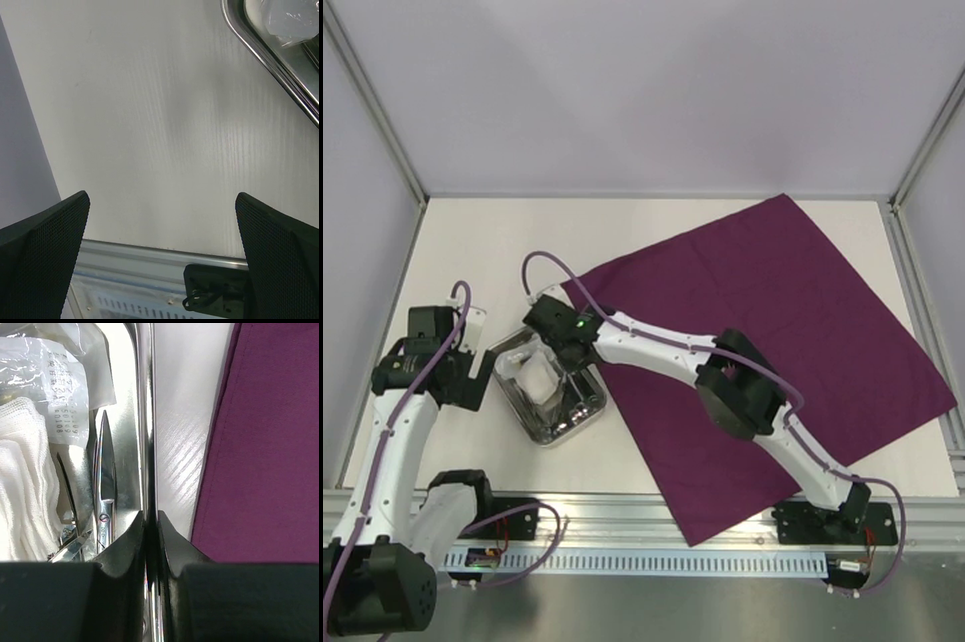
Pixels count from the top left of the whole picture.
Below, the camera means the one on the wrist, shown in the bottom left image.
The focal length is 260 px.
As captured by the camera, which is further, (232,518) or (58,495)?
(232,518)

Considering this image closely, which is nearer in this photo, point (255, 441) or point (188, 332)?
point (188, 332)

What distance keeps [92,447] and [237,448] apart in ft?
0.270

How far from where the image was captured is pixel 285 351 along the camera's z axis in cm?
13.5

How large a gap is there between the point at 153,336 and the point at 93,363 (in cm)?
3.3

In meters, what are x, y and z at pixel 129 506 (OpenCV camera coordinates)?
(-0.018, 0.014, 0.156)

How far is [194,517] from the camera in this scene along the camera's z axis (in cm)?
16.4

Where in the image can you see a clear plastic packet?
(18, 369)

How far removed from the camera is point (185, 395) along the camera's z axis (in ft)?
0.454

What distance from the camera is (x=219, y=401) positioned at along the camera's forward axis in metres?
0.141

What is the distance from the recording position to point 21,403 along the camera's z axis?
0.386ft

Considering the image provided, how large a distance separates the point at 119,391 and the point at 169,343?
35 millimetres

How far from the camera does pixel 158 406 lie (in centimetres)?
13.8

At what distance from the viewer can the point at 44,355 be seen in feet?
0.390

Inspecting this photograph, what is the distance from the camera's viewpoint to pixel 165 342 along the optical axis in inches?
5.05

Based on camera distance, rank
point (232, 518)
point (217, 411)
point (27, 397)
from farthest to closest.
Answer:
point (232, 518) → point (217, 411) → point (27, 397)

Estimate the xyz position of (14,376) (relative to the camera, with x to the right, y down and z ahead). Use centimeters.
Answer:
(-7.0, -5.1, 12.1)

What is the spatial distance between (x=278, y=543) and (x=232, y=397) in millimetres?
103
